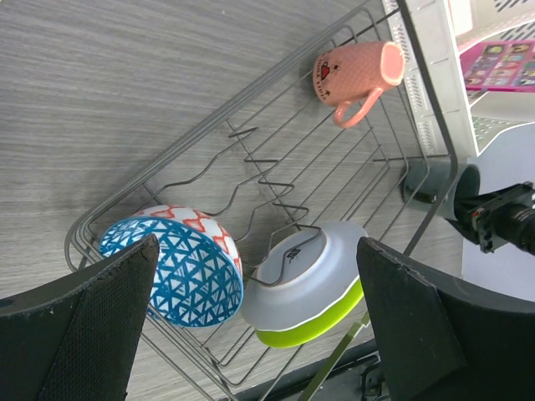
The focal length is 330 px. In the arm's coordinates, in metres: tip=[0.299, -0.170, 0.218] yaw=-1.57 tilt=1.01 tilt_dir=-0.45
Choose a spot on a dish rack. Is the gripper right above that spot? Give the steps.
Dish rack: pixel (268, 167)
Where the gripper would land: (187, 227)
Error right in the image ≈ 0.148 m
Error up in the image ≈ 0.057 m
Image right, in the arm's axes = (cos(yaw), sin(yaw)) = (cos(-1.57), sin(-1.57)) = (0.001, -1.000)
Image up, in the arm's axes = (-sin(yaw), cos(yaw)) = (1.000, 0.001)
Move = error right * image right + error up * image up = 0.148 * (0.001, -1.000) + 0.057 * (1.000, 0.001) = (0.057, -0.148) m
Target = tip + move = (0.299, -0.170) + (0.057, -0.148) = (0.356, -0.318) m
Distance to move = sqrt(0.057^2 + (-0.148)^2) = 0.159 m
Lined up (within 0.02 m)? 0.159 >= 0.02, so no
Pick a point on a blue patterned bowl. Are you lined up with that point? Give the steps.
Blue patterned bowl: pixel (197, 288)
Where the gripper would land: (187, 227)
Error right in the image ≈ 0.037 m
Error up in the image ≈ -0.063 m
Image right, in the arm's axes = (cos(yaw), sin(yaw)) = (cos(-1.57), sin(-1.57)) = (0.001, -1.000)
Image up, in the arm's axes = (-sin(yaw), cos(yaw)) = (1.000, 0.001)
Move = error right * image right + error up * image up = 0.037 * (0.001, -1.000) + (-0.063) * (1.000, 0.001) = (-0.063, -0.037) m
Target = tip + move = (0.299, -0.170) + (-0.063, -0.037) = (0.236, -0.207) m
Distance to move = sqrt((-0.063)^2 + (-0.037)^2) = 0.073 m
Lined up (within 0.02 m)? 0.073 >= 0.02, so no
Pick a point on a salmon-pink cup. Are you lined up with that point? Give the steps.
Salmon-pink cup: pixel (355, 73)
Where the gripper would land: (187, 227)
Error right in the image ≈ 0.200 m
Error up in the image ≈ 0.155 m
Image right, in the arm's axes = (cos(yaw), sin(yaw)) = (cos(-1.57), sin(-1.57)) = (0.001, -1.000)
Image up, in the arm's axes = (-sin(yaw), cos(yaw)) = (1.000, 0.001)
Move = error right * image right + error up * image up = 0.200 * (0.001, -1.000) + 0.155 * (1.000, 0.001) = (0.155, -0.200) m
Target = tip + move = (0.299, -0.170) + (0.155, -0.200) = (0.454, -0.370) m
Distance to move = sqrt(0.155^2 + (-0.200)^2) = 0.253 m
Lined up (within 0.02 m)? 0.253 >= 0.02, so no
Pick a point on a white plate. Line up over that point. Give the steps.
White plate: pixel (320, 269)
Where the gripper would land: (187, 227)
Error right in the image ≈ 0.122 m
Error up in the image ≈ -0.043 m
Image right, in the arm's axes = (cos(yaw), sin(yaw)) = (cos(-1.57), sin(-1.57)) = (0.001, -1.000)
Image up, in the arm's axes = (-sin(yaw), cos(yaw)) = (1.000, 0.001)
Move = error right * image right + error up * image up = 0.122 * (0.001, -1.000) + (-0.043) * (1.000, 0.001) = (-0.043, -0.122) m
Target = tip + move = (0.299, -0.170) + (-0.043, -0.122) = (0.256, -0.292) m
Distance to move = sqrt((-0.043)^2 + (-0.122)^2) = 0.129 m
Lined up before the move (within 0.02 m)? 0.129 >= 0.02, so no
